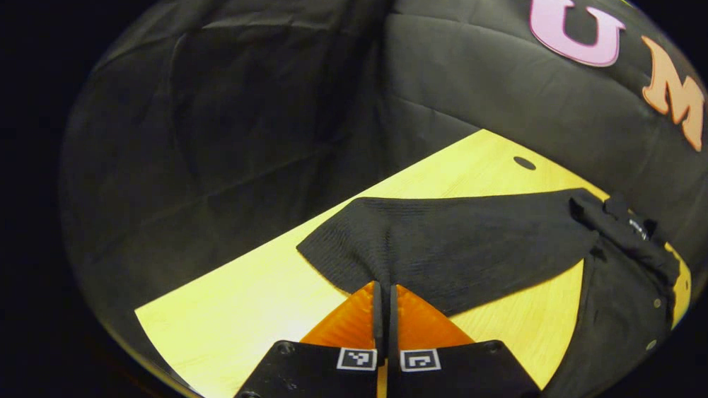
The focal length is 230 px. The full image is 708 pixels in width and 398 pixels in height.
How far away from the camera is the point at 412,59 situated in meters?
0.521

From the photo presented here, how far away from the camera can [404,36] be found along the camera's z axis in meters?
0.493

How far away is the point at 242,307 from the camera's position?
0.119 meters

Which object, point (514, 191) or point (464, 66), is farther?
point (464, 66)

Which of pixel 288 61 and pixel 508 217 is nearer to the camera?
pixel 508 217

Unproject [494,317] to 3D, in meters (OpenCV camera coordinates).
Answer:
(0.094, 0.097, 0.114)

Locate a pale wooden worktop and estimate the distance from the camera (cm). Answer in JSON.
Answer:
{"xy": [248, 310], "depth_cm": 11.8}

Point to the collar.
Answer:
(619, 218)

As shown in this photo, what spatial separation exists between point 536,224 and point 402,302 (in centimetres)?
19.1

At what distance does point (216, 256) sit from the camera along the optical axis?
463 mm

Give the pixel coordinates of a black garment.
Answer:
(616, 289)

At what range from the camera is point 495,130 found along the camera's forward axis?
47.6 cm

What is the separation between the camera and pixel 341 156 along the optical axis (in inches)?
26.48

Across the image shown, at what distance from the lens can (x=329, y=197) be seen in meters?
0.716

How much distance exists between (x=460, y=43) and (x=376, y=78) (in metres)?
0.293

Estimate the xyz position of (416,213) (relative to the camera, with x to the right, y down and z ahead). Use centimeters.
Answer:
(5.5, 1.5, 19.4)

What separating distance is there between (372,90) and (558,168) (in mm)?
591

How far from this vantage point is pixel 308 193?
0.640 m

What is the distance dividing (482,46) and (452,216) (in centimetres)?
56.5

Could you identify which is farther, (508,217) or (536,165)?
(536,165)
